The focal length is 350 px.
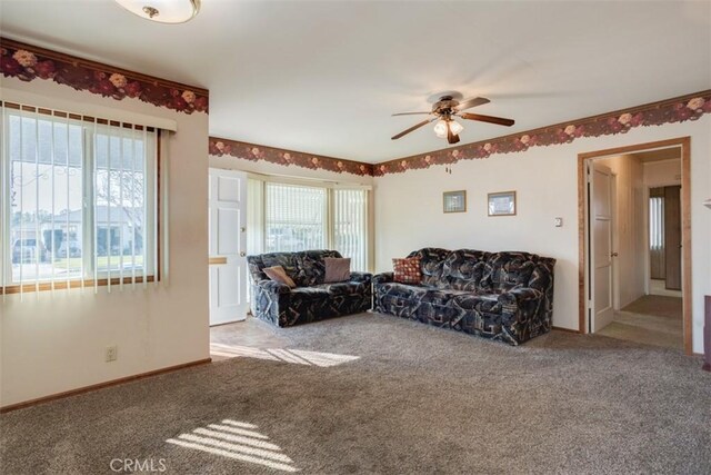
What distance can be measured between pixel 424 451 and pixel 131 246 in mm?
2572

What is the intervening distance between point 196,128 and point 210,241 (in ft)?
6.01

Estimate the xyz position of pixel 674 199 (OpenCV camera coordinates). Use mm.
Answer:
(6519, -771, 7238)

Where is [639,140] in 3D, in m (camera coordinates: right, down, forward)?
(2.99, -1.02, 3.74)

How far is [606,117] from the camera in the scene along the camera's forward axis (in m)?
3.94

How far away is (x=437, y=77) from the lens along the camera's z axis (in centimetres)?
296

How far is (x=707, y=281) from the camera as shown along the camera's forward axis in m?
3.34

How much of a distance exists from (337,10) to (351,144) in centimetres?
310

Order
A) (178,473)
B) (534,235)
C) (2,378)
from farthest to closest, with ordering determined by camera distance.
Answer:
(534,235) > (2,378) > (178,473)

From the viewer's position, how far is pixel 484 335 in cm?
394

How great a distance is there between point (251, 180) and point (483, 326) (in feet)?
12.2

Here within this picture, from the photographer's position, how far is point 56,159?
8.20ft

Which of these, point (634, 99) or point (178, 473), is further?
point (634, 99)

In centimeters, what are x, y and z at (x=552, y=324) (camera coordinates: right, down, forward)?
(245, 108, 441)

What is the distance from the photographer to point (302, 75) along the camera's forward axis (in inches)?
115

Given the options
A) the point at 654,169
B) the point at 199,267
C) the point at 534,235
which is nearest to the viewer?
the point at 199,267

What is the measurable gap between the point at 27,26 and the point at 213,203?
2.56 meters

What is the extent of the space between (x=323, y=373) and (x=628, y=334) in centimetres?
362

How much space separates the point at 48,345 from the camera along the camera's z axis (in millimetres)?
2506

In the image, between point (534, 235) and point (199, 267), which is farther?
point (534, 235)

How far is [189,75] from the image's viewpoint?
9.61 ft

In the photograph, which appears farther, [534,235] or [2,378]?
[534,235]

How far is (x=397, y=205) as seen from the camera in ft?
20.7
